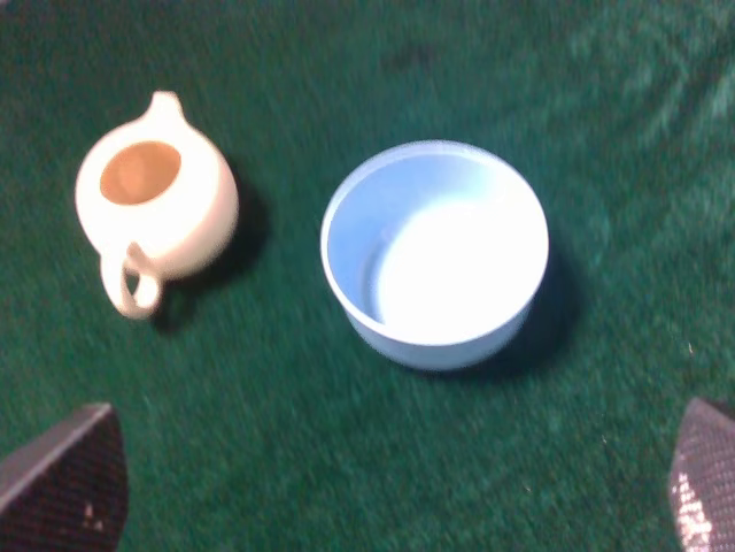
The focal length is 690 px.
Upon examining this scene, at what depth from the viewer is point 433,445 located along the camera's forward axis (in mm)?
333

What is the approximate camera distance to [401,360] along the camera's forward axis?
34.4 cm

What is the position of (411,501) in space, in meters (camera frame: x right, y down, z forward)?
(0.017, 0.102, 0.320)

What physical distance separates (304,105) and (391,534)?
0.899ft

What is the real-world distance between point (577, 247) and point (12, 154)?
1.206 ft

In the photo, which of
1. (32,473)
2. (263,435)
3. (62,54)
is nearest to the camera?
(32,473)

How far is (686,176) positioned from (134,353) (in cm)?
32.5

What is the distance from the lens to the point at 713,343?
1.141ft

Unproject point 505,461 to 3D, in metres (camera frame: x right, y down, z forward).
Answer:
(0.062, 0.085, 0.326)

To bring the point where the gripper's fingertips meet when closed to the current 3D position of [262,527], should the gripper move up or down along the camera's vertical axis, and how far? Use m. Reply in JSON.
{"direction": "down", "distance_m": 0.084}

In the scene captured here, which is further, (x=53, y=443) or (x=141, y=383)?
(x=141, y=383)

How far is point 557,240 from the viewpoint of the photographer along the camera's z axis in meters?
0.390

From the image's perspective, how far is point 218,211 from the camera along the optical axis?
0.364m

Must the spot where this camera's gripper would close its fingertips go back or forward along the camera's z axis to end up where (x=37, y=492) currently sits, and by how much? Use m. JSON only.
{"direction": "back", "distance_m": 0.029}

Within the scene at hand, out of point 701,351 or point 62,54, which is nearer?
point 701,351

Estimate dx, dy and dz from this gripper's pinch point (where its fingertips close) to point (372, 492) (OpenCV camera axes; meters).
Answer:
(-0.004, 0.069, 0.200)

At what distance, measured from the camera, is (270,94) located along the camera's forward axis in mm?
465

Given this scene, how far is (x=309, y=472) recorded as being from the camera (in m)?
0.333

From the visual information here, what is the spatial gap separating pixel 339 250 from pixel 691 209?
0.658 ft

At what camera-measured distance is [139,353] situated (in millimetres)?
378

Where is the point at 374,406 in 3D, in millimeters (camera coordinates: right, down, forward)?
(1, 64, 347)

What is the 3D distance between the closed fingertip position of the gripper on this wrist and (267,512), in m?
0.222

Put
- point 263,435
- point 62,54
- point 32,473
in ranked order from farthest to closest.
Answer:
point 62,54, point 263,435, point 32,473

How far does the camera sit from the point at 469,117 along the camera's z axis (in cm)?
43.9

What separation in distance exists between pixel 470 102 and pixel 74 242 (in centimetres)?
25.9

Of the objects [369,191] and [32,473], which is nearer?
[32,473]

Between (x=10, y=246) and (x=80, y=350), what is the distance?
96mm
